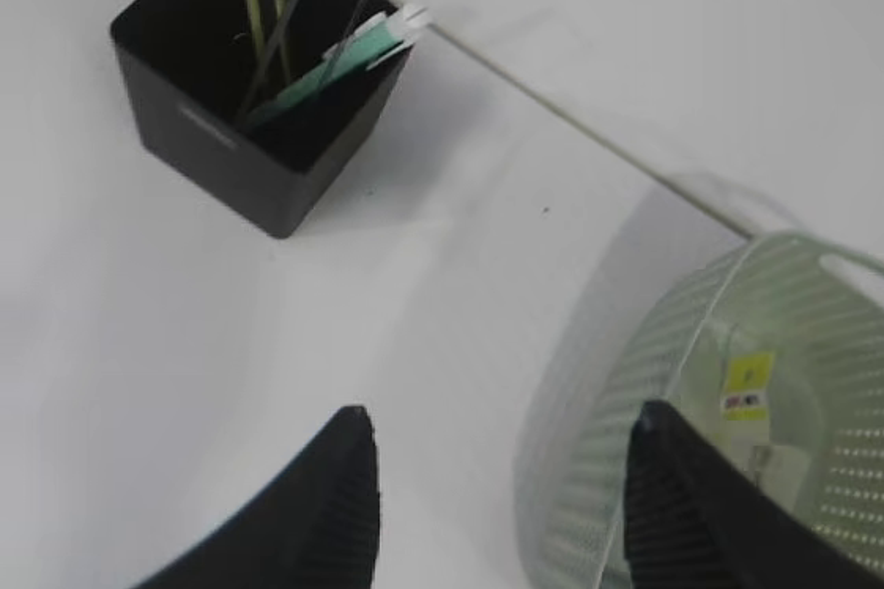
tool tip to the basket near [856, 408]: 33.4 cm
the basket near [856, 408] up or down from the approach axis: down
